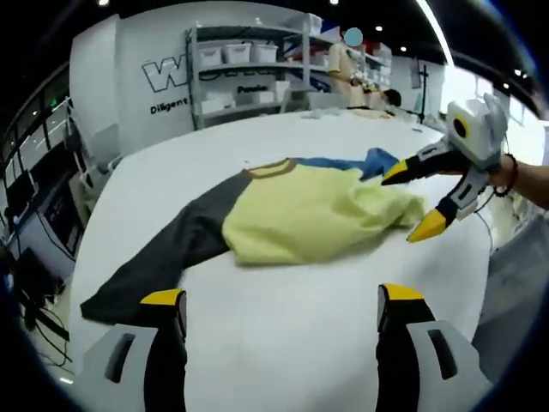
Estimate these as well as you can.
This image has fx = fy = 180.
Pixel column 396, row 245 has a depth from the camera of 0.224 m.
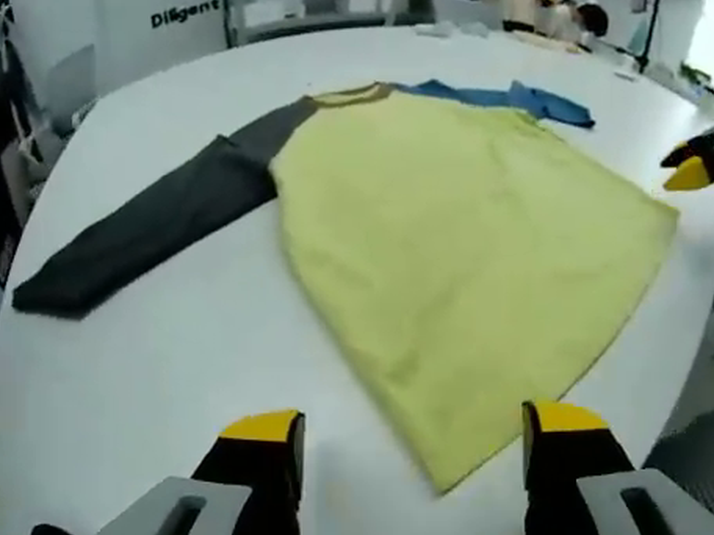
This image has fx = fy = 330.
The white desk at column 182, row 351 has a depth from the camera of 0.177 m.
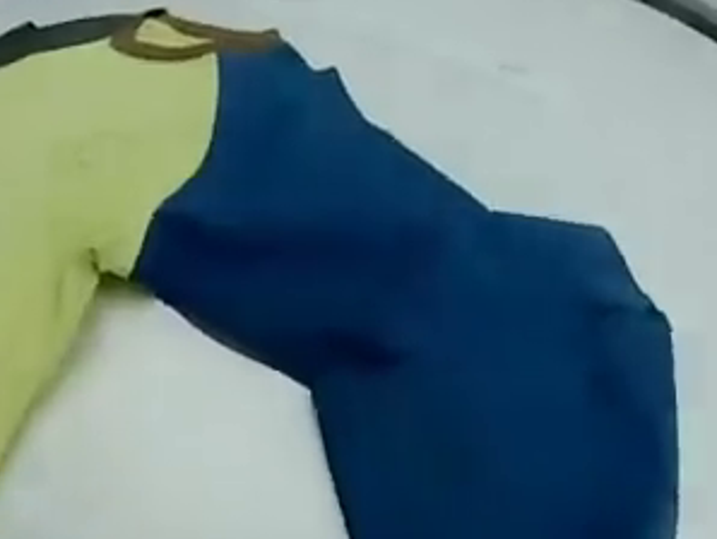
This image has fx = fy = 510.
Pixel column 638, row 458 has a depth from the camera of 0.130 m.
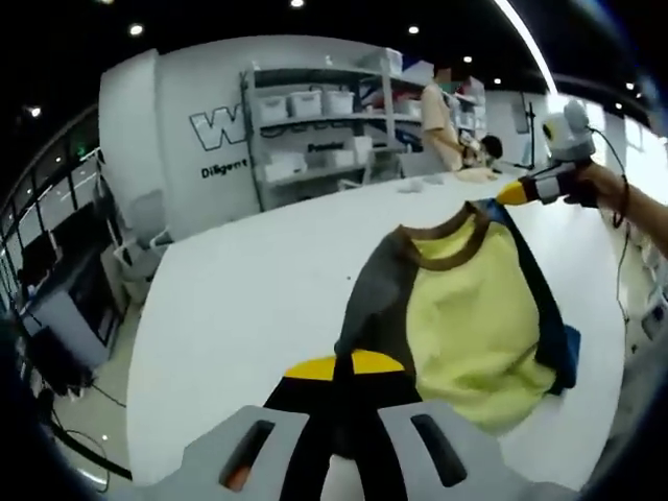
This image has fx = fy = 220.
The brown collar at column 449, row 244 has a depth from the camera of 0.233 m.
